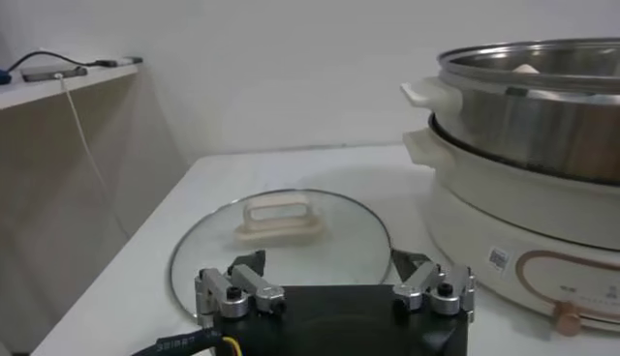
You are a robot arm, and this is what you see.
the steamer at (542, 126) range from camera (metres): 0.23
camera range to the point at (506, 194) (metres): 0.27
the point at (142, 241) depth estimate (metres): 0.45
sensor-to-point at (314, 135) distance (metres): 0.71
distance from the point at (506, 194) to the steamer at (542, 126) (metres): 0.07
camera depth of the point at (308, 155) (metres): 0.69
